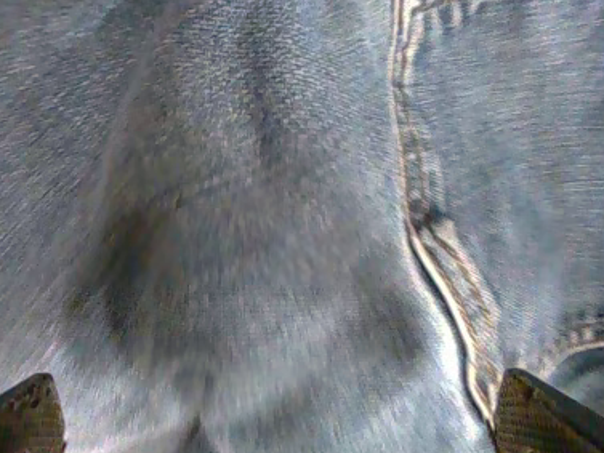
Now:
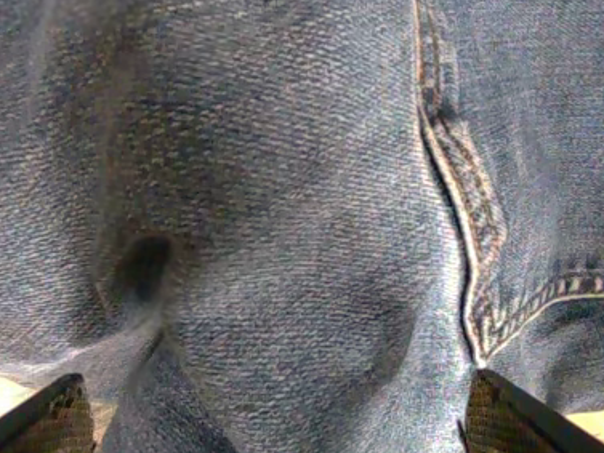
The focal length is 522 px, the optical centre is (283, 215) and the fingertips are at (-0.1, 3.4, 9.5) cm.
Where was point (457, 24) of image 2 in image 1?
[440, 128]
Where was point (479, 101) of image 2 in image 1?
[466, 193]
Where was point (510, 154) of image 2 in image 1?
[499, 235]
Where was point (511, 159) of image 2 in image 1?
[501, 239]
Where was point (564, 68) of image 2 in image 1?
[551, 141]
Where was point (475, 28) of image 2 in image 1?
[459, 123]
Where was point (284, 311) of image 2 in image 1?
[303, 407]
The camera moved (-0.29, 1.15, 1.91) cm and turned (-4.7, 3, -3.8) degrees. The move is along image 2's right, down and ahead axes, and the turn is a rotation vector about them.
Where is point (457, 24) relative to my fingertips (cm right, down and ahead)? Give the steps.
Same point in image 1: (440, 128)
Lens distortion: small
Corrected for the turn = (440, 128) rotated by (4.7, -3, 3.8) degrees = (420, 95)
Parallax in y = 95 - 24 = 71 px
Pixels from centre = 95 - 215 = -120 px
Depth = (focal length · move down - pixels from centre · move ahead) / parallax = (522 · 1.15 - (-120) · 1.91) / 71 = (600.3 - (-229.2)) / 71 = 829.5 / 71 = 11.7 cm
Right of the camera = (x - centre x) · depth / focal length = (457 - 283) · 11.7 / 522 = 3.9 cm
Down from the camera = (y - centre y) · depth / focal length = (24 - 215) · 11.7 / 522 = -4.3 cm
Offset = (right, down, depth) - fingertips = (3.9, -4.3, 11.7) - (-0.1, 3.4, 9.5) = (4.0, -7.7, 2.2) cm
If I closed now, would that point be between the fingertips? no
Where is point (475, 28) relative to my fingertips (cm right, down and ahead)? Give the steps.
Same point in image 1: (459, 123)
Lens distortion: small
Corrected for the turn = (459, 123) rotated by (4.7, -3, 3.8) degrees = (439, 91)
Parallax in y = 91 - 28 = 63 px
Pixels from centre = 91 - 215 = -124 px
Depth = (focal length · move down - pixels from centre · move ahead) / parallax = (522 · 1.15 - (-124) · 1.91) / 63 = (600.3 - (-236.84)) / 63 = 837.14 / 63 = 13.3 cm
Right of the camera = (x - centre x) · depth / focal length = (475 - 283) · 13.3 / 522 = 4.9 cm
Down from the camera = (y - centre y) · depth / focal length = (28 - 215) · 13.3 / 522 = -4.8 cm
Offset = (right, down, depth) - fingertips = (4.9, -4.8, 13.3) - (-0.1, 3.4, 9.5) = (5.0, -8.2, 3.8) cm
If I closed now, would that point be between the fingertips? no
